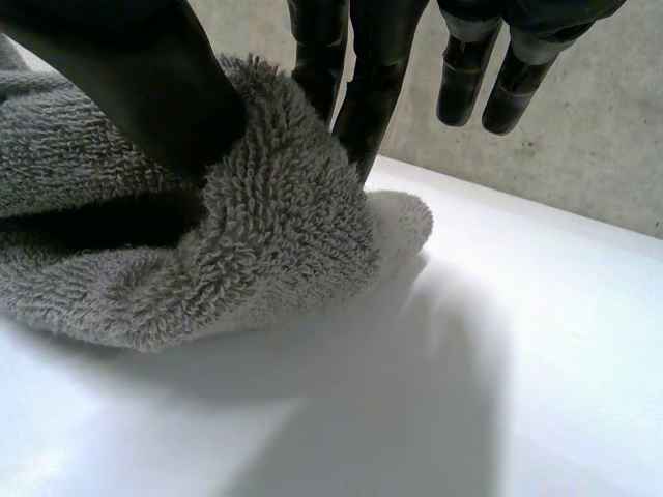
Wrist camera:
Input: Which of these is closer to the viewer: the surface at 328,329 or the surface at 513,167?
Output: surface at 328,329
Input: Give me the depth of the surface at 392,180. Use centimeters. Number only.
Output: 57.1
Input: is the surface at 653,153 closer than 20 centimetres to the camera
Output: Nope.
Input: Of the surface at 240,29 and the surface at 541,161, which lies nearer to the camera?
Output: surface at 541,161
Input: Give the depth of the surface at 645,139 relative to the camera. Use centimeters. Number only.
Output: 52.9
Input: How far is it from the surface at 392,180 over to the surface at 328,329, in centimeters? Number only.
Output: 33.4
